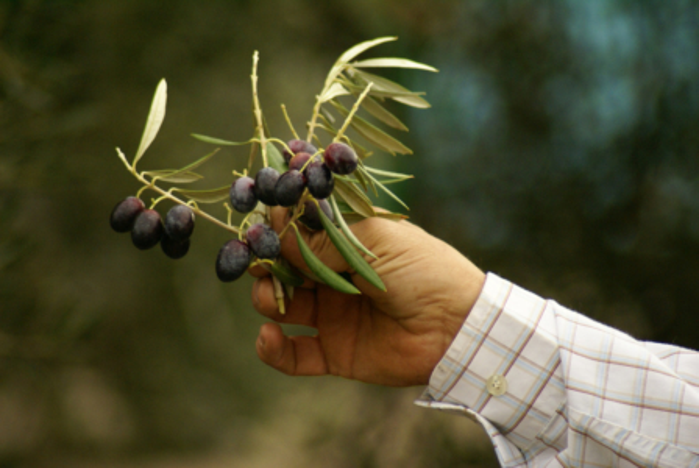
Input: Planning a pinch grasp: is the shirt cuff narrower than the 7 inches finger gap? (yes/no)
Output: Yes
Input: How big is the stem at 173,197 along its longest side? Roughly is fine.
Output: 3 inches
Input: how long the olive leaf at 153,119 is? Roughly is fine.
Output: 2 inches
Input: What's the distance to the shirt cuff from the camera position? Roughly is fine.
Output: 18 inches
